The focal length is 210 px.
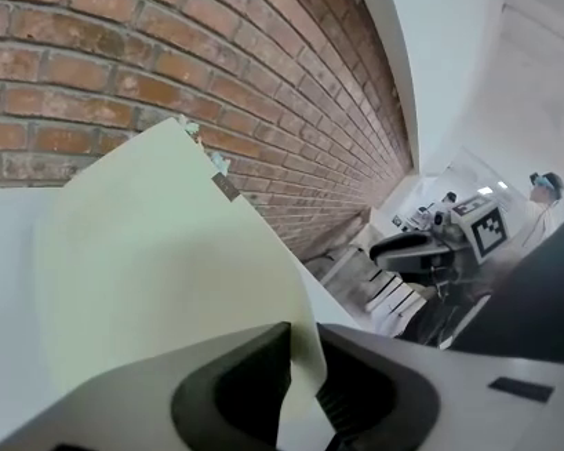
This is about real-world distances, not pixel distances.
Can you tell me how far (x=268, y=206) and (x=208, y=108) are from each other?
50.1cm

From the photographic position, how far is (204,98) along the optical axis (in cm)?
39.9

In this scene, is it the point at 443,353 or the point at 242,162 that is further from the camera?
the point at 242,162

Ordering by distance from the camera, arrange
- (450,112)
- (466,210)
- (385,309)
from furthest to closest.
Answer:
(385,309), (450,112), (466,210)

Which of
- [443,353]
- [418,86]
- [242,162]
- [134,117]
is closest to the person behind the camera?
[443,353]

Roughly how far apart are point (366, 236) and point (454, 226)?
4.144ft

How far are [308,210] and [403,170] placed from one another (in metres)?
1.798

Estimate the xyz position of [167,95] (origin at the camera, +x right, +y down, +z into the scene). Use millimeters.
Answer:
(-227, -254, 344)

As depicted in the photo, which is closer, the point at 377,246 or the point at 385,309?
the point at 377,246

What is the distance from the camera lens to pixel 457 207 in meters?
0.258

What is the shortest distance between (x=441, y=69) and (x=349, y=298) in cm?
210.5

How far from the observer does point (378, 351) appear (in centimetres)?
7.0

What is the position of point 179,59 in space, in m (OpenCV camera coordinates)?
(-0.194, -0.310, 0.309)

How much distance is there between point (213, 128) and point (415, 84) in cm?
81.0

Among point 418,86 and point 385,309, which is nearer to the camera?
point 418,86

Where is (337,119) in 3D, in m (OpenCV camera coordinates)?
(0.216, -0.422, 0.755)

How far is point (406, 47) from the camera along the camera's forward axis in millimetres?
454

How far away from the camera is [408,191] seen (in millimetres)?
2638

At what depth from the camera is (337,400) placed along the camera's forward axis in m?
0.081

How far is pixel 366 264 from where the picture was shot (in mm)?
2771

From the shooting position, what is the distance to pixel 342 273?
94.90 inches

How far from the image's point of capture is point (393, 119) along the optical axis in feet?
3.570

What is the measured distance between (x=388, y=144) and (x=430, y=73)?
657 millimetres
